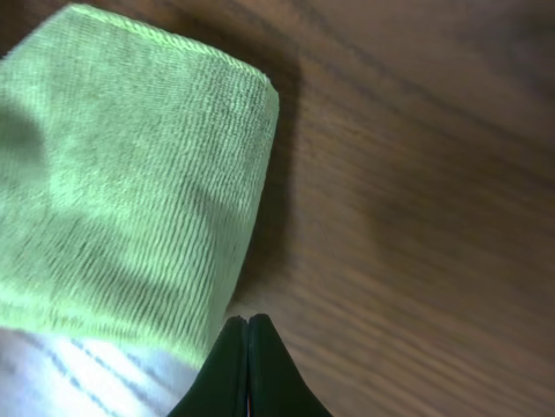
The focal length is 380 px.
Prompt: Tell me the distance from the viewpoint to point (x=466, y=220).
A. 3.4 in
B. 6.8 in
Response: B. 6.8 in

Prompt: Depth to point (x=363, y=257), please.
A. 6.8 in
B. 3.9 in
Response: A. 6.8 in

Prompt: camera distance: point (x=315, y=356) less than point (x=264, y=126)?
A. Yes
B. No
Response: B. No

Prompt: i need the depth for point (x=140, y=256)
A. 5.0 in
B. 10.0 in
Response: A. 5.0 in

